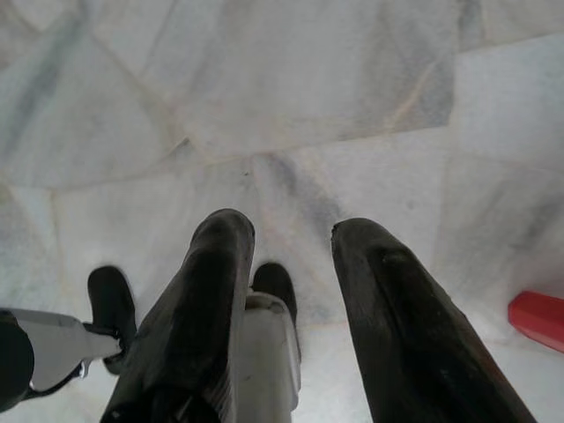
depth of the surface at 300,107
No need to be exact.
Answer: Approximately 0.64 meters
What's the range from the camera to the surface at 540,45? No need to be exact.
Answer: Approximately 0.62 meters
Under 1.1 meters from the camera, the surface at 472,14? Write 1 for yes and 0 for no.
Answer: 1
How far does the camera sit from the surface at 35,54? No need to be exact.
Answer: Approximately 0.68 meters
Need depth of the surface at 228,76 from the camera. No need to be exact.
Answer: Approximately 0.65 meters
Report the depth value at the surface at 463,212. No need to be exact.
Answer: Approximately 0.62 meters
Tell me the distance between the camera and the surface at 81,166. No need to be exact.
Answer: Approximately 0.67 meters
